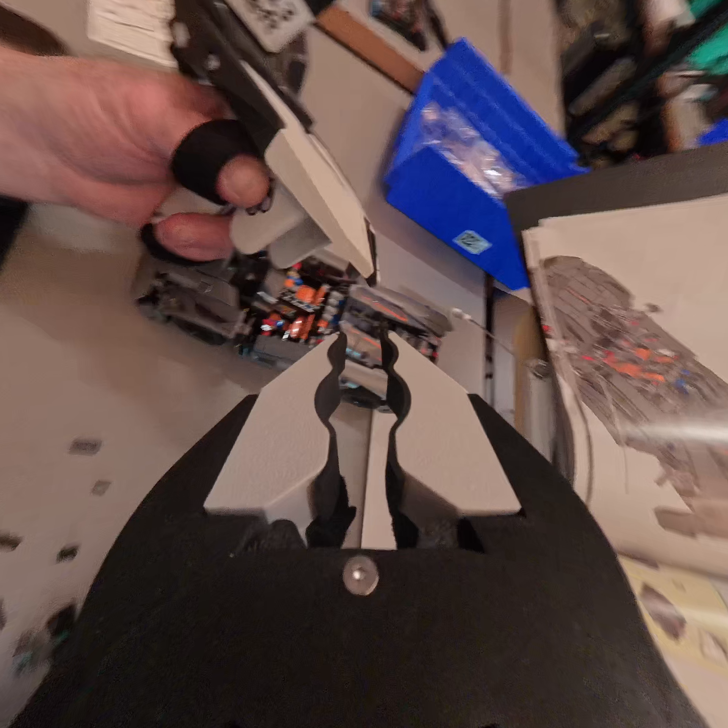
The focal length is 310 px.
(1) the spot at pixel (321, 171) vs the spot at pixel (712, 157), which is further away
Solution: The spot at pixel (712, 157)
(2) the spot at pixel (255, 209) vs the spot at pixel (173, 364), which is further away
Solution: The spot at pixel (173, 364)
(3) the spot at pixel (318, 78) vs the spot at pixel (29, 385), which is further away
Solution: The spot at pixel (318, 78)
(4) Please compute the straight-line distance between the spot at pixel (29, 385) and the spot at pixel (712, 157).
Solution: Approx. 0.558 m
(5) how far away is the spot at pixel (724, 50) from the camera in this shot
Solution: Approx. 1.714 m
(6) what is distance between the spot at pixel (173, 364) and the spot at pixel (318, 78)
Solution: Approx. 0.418 m
